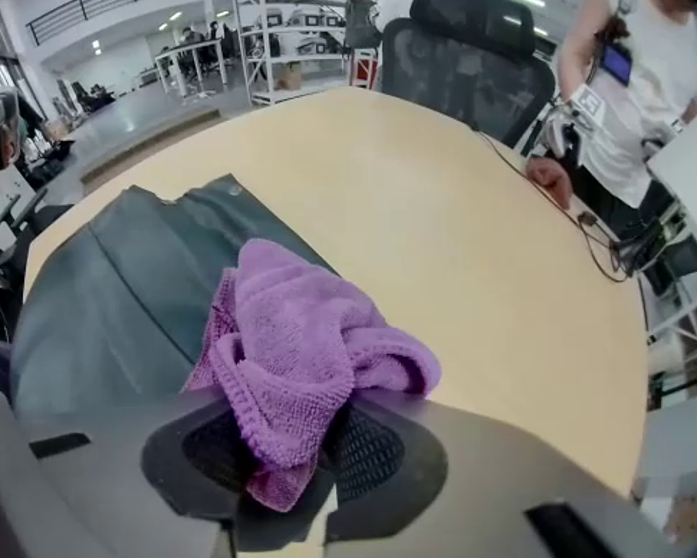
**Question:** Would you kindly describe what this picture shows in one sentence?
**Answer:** A gripper holds a crumpled purple cloth over a light wooden table with a dark green sheet of material on it, while a person stands near an office chair in a large indoor workspace.

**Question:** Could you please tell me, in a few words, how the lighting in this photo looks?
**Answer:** Bright, fairly even indoor lighting

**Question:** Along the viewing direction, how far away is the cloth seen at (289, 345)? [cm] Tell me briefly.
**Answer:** The cloth seen at (289, 345) sits about 8.2 cm away.

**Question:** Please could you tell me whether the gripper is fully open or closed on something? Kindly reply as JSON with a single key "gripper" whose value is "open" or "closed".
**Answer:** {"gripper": "closed"}

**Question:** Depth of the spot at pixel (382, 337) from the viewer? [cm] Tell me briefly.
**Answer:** That's 9.1 cm.

